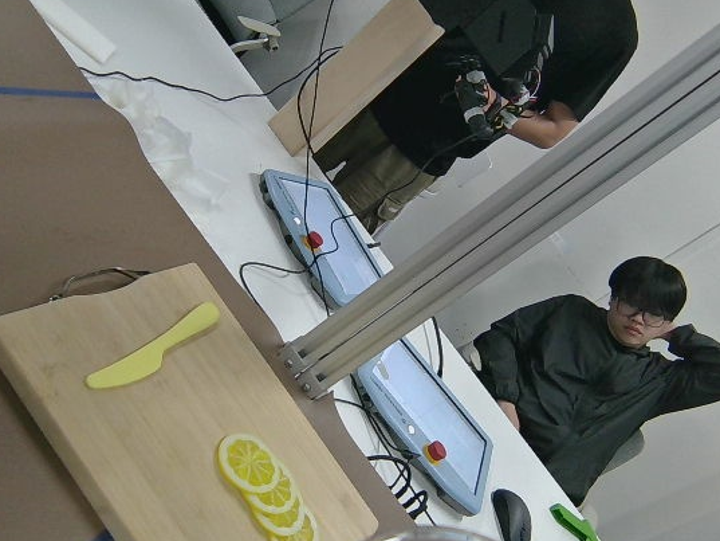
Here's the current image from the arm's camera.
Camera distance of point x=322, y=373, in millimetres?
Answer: 668 mm
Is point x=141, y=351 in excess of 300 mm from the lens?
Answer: yes
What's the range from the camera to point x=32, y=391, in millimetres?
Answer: 431 mm
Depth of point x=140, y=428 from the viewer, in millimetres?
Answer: 476 mm
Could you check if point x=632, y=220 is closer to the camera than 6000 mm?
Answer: yes
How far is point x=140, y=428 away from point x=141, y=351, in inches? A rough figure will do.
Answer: 3 in
